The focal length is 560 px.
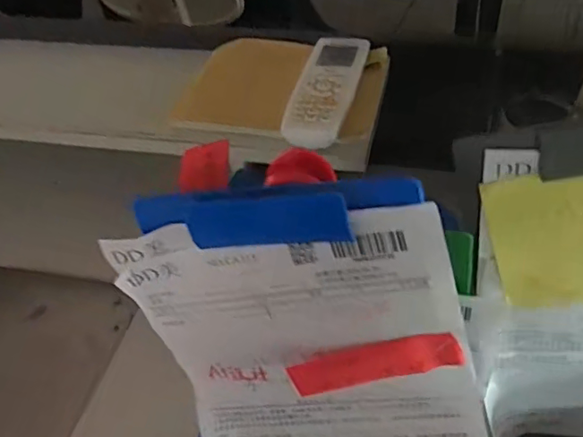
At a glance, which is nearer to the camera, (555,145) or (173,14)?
(555,145)

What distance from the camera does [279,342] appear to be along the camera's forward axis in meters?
0.269

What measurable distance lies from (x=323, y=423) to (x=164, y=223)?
137mm

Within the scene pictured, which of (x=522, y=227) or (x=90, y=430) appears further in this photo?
(x=90, y=430)

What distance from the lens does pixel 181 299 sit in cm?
26.7

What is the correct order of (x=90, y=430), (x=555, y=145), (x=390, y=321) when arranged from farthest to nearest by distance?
(x=90, y=430) → (x=390, y=321) → (x=555, y=145)

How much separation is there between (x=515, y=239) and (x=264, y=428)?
0.541 ft

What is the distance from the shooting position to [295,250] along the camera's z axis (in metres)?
0.234

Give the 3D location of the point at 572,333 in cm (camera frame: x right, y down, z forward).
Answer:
(14.4, 5.9, 27.9)

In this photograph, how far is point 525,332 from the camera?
280 millimetres

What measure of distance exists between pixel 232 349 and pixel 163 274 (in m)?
0.055

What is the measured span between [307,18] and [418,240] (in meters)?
1.619

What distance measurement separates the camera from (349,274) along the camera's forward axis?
23.5 centimetres

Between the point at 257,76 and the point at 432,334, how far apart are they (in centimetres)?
33.4

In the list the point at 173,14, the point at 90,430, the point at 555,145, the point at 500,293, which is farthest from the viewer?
the point at 173,14

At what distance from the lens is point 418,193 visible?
0.208m

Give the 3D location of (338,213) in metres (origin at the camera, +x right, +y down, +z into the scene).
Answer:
(0.018, -0.002, 0.212)

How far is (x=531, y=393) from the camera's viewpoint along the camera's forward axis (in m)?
0.314

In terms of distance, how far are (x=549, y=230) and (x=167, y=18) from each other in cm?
124.3

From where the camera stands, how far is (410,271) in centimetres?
22.5

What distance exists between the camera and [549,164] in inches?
8.93

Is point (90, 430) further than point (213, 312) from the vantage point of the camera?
Yes

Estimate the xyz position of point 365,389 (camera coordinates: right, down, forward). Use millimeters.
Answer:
(38, 88, 286)
